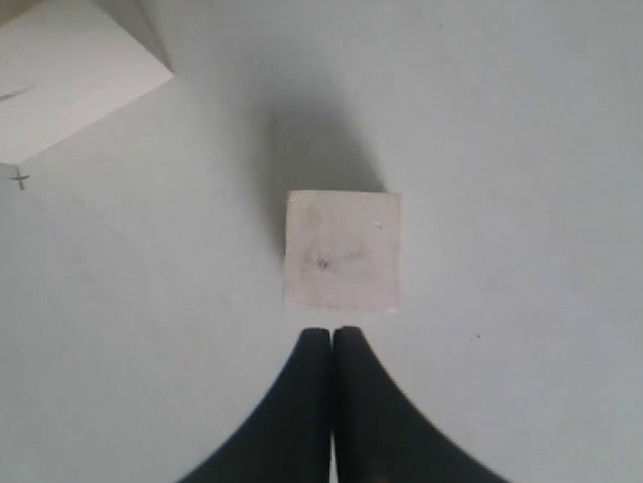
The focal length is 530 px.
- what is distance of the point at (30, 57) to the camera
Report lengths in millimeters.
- 164 millimeters.
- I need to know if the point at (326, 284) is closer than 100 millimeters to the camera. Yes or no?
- No.
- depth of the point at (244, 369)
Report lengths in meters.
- 0.22 meters.
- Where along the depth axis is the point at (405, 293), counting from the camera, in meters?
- 0.21 meters.
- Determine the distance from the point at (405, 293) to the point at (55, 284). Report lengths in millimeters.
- 147 millimeters.
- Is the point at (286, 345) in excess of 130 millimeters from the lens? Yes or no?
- Yes.
